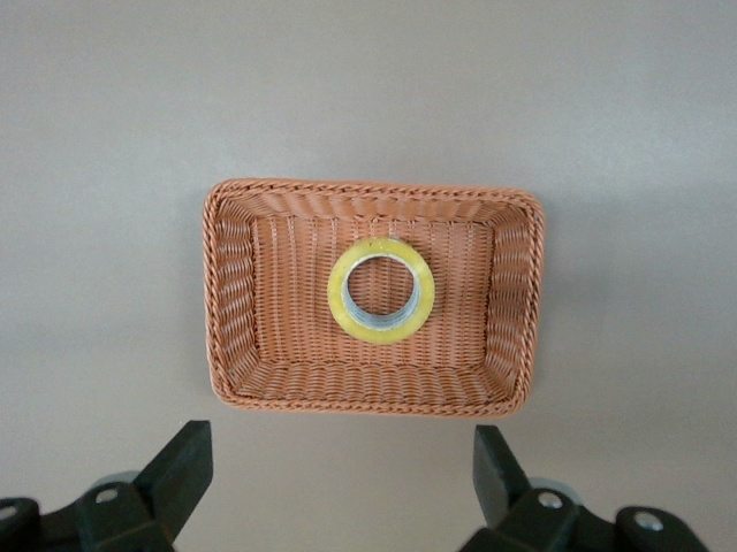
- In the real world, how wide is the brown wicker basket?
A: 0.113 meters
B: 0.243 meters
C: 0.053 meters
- B: 0.243 meters
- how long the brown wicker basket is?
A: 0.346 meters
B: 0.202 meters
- A: 0.346 meters
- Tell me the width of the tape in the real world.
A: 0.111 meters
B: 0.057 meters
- A: 0.111 meters
